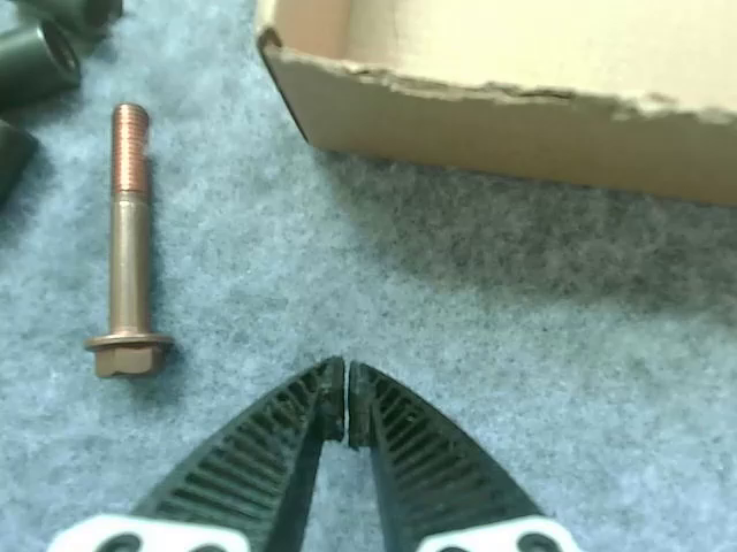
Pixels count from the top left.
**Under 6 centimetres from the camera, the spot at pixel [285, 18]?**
no

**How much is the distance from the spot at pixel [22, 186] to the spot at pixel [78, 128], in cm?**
About 2.2 centimetres apart.

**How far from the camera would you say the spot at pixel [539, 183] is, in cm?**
Roughly 13.8 centimetres from the viewpoint.

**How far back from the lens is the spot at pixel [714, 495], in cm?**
Close to 12.6 centimetres.

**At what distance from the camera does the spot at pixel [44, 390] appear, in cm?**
13.7 centimetres, roughly.

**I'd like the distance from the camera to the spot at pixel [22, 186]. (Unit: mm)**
Somewhere near 145 millimetres.

